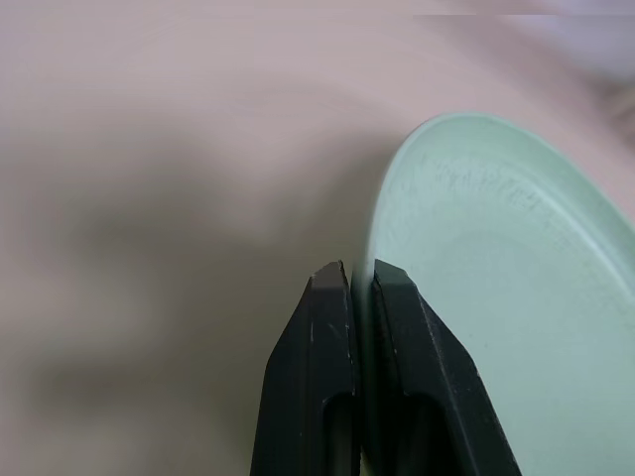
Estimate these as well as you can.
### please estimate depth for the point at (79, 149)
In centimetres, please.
Its depth is about 11.8 cm.

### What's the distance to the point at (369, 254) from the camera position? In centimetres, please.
Estimated at 8.9 cm.

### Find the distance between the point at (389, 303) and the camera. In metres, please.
Its depth is about 0.074 m.

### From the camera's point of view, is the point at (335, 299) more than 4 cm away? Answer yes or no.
yes

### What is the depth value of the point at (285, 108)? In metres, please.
I'd estimate 0.167 m.

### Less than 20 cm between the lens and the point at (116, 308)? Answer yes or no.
yes

